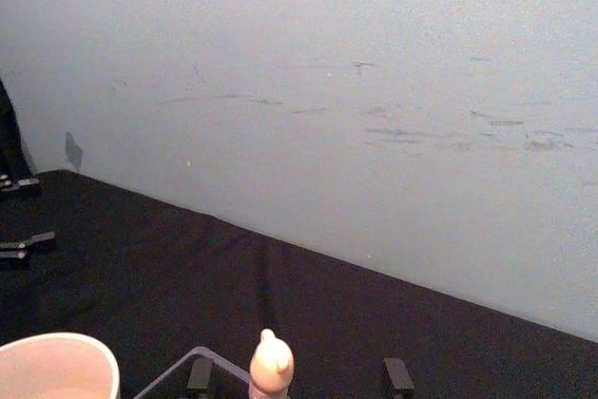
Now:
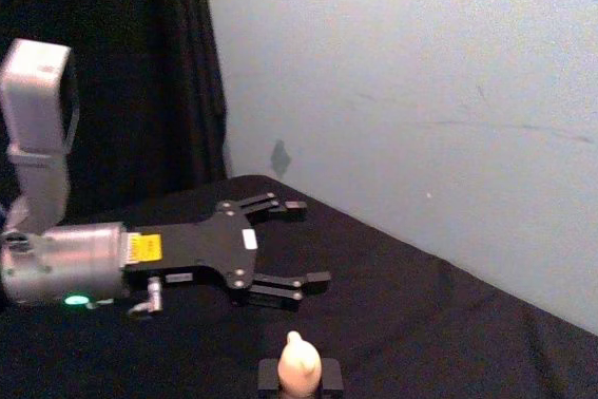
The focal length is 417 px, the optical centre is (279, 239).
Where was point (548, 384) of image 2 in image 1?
[266, 290]
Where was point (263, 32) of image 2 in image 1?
[23, 27]
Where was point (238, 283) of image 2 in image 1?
out of view
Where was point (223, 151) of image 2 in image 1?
[21, 149]
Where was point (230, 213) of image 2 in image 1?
out of view
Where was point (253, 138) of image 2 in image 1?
[46, 134]
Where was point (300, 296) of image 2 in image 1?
[23, 254]
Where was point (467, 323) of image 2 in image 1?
[218, 260]
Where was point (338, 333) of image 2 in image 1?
[109, 290]
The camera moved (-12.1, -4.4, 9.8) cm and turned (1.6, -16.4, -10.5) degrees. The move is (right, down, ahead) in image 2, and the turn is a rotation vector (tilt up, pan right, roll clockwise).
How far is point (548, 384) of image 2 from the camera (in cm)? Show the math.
Same point in image 1: (266, 290)
Lens distortion: small
Without the rotation = (266, 290) rotated by (-1.6, 16.4, 10.5) degrees = (377, 311)
Disparity in x = 377 - 548 = -171 px
Pixels from centre = 377 - 279 = 98 px
Depth = (focal length × move right - pixels from centre × move ahead) / disparity = (417 × (-12.1) - 98 × 9.8) / (-171) = (-5045.7 - 960.4) / (-171) = -6006.1 / (-171) = 35.1 cm
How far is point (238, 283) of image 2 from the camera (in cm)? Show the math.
Same point in image 1: out of view, so can't triangulate
Depth by eye ≈ 29.0 cm
